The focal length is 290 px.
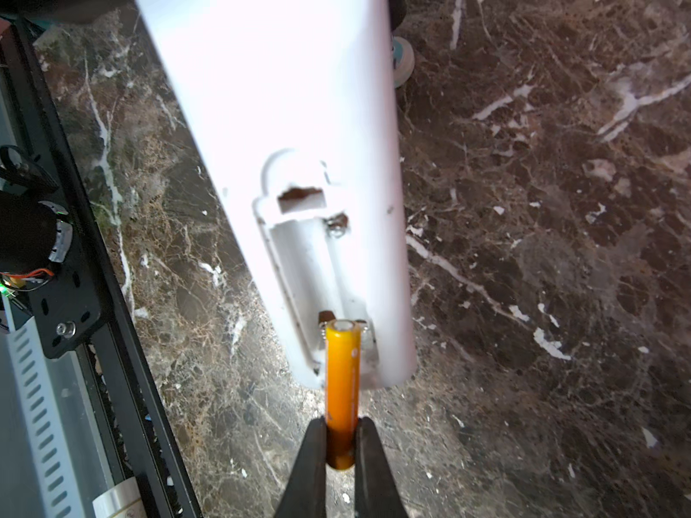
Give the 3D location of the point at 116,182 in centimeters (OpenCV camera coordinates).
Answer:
(-21.8, -6.8, 27.3)

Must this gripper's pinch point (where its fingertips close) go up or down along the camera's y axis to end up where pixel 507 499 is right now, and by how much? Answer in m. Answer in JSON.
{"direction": "down", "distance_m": 0.070}

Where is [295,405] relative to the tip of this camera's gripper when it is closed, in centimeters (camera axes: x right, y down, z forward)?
(-3.1, 4.0, 10.1)

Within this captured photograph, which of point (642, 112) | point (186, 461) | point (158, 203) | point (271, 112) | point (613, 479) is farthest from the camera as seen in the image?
point (158, 203)

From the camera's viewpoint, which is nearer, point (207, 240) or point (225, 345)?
point (225, 345)

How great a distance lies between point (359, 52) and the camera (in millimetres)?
57

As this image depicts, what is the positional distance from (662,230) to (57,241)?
1.437ft

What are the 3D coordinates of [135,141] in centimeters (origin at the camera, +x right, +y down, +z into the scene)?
(-20.2, -10.5, 27.7)

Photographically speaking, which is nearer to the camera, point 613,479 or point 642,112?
point 613,479

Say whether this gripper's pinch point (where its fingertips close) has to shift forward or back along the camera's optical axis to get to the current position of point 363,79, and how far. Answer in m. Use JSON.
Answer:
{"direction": "back", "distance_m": 0.033}

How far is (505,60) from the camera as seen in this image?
0.205m

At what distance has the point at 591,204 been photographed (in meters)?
0.176

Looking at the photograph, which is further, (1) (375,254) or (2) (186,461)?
(2) (186,461)

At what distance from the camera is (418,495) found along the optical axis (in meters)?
0.167

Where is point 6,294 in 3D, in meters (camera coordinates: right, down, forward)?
(-0.333, 0.033, 0.275)

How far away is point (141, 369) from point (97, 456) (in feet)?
0.234

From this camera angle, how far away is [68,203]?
27.3cm

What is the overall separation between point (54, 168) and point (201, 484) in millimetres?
320

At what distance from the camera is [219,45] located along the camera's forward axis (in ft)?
0.190

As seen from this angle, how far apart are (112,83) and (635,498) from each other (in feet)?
1.655

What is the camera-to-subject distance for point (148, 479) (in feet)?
0.685

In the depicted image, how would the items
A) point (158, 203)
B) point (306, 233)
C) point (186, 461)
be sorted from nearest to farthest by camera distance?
1. point (306, 233)
2. point (186, 461)
3. point (158, 203)

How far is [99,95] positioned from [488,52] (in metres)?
0.368

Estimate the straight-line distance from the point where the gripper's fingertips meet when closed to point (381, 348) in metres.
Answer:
0.031

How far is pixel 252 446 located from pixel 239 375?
45mm

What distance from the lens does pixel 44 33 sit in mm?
347

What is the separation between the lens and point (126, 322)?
0.788ft
